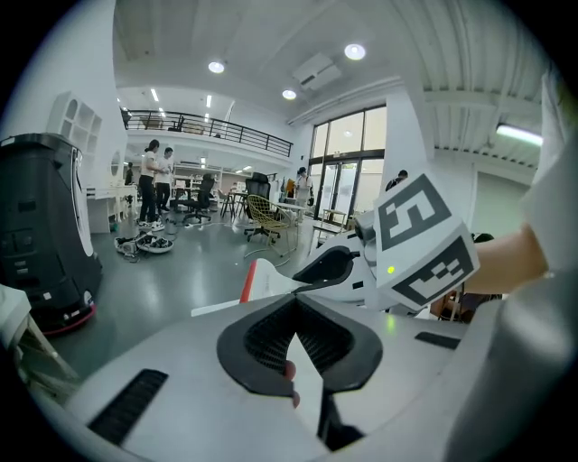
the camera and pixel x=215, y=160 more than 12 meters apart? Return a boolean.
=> false
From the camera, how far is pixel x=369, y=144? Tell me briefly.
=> The camera sees pixel x=369, y=144 at a depth of 3.59 meters.
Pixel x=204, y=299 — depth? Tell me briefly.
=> The estimated depth of pixel x=204, y=299 from the camera is 0.83 meters.
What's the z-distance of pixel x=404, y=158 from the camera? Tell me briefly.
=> Relative to the camera, pixel x=404, y=158 sits at a depth of 2.63 meters.
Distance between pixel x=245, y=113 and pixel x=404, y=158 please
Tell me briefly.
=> The vector from pixel x=245, y=113 to pixel x=404, y=158 has a length of 5.97 meters.
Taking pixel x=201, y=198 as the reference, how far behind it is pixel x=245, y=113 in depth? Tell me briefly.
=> Pixel x=245, y=113 is more remote from the camera than pixel x=201, y=198 by 1.90 meters.
